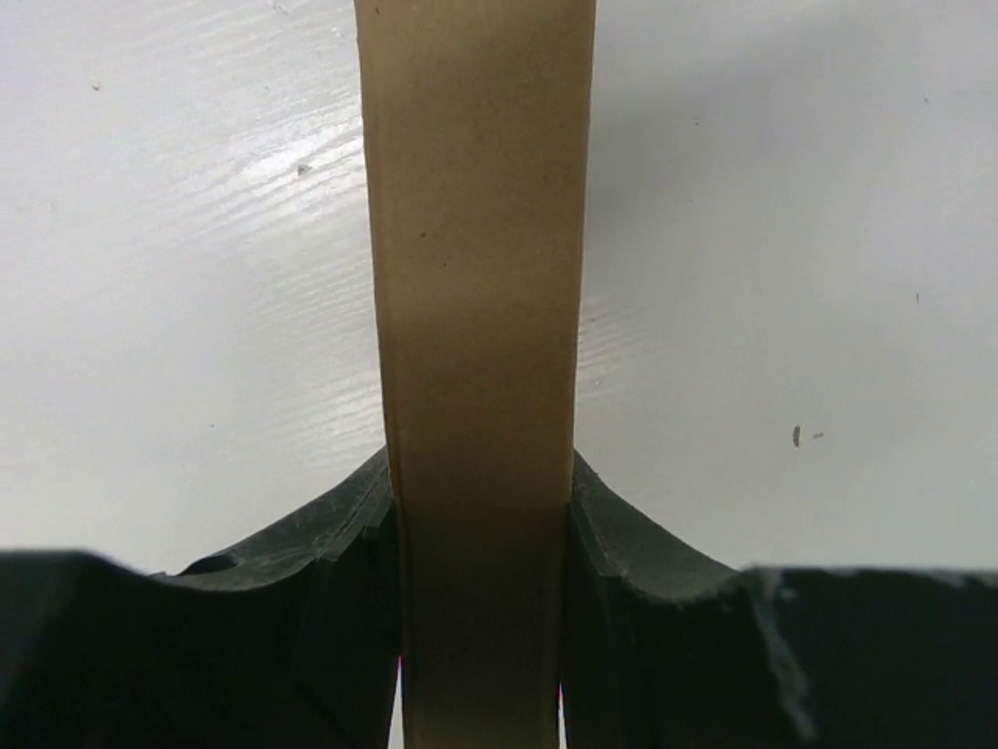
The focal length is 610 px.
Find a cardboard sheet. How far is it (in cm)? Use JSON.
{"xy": [473, 85], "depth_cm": 8.3}
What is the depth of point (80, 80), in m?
0.199
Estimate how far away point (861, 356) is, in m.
0.235
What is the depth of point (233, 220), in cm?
21.4
